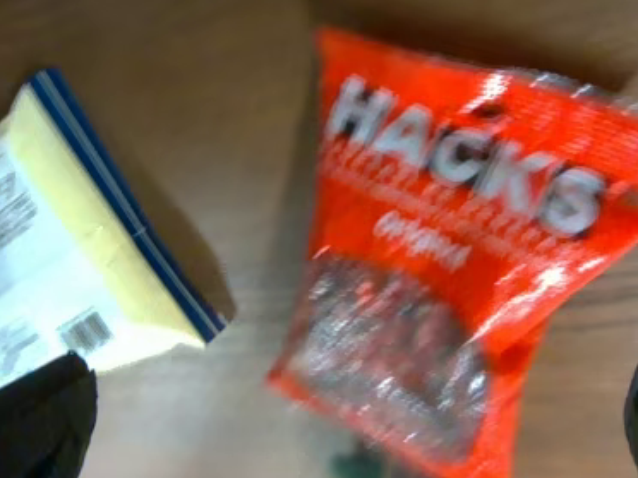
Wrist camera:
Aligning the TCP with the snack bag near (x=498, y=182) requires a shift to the right.
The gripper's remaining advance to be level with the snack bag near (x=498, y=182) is 7.9 cm.
